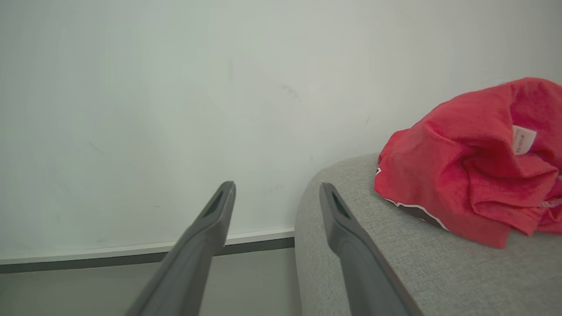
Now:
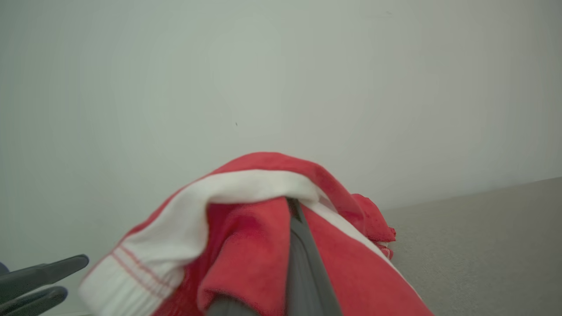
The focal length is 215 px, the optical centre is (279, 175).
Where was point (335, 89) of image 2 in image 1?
out of view
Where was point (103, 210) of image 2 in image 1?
[80, 122]
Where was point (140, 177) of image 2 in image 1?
[121, 72]
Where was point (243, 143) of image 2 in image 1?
[276, 16]
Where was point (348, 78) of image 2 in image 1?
out of view
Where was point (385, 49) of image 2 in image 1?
out of view
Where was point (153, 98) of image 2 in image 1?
out of view
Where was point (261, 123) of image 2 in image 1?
out of view
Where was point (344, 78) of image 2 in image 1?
out of view
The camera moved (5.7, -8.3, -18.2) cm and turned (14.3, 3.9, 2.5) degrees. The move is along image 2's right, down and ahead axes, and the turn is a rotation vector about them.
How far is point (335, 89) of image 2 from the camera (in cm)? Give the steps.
In image 1: out of view, so can't triangulate
Depth ≈ 57.9 cm
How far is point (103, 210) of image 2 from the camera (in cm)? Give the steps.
In image 1: (80, 122)
Lens distortion: too large to triangulate
Depth ≈ 58.6 cm
